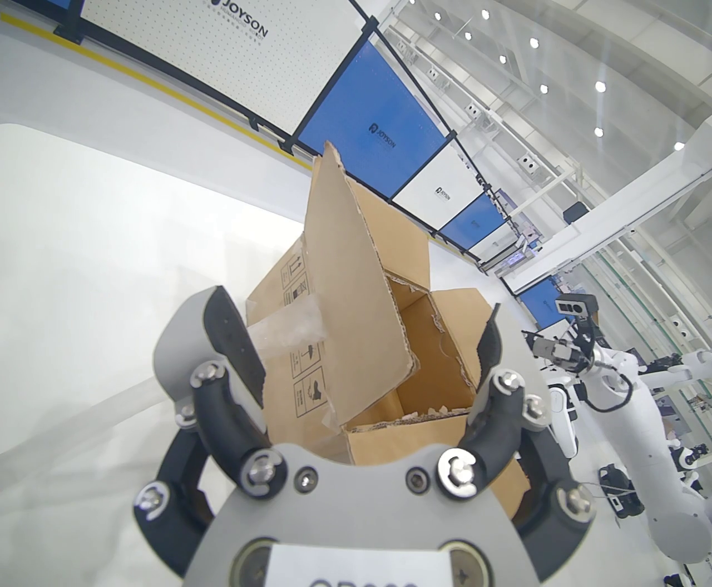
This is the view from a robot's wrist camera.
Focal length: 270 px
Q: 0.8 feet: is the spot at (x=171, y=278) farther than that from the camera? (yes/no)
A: Yes
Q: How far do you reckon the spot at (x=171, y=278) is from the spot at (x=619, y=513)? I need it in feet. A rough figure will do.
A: About 17 feet apart.
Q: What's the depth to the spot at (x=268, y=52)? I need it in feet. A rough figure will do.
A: That's 6 feet.
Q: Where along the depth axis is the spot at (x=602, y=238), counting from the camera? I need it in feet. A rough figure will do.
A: Maybe 16 feet.
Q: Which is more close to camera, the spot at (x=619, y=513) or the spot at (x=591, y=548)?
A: the spot at (x=591, y=548)
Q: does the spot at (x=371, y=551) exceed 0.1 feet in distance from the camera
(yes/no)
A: Yes
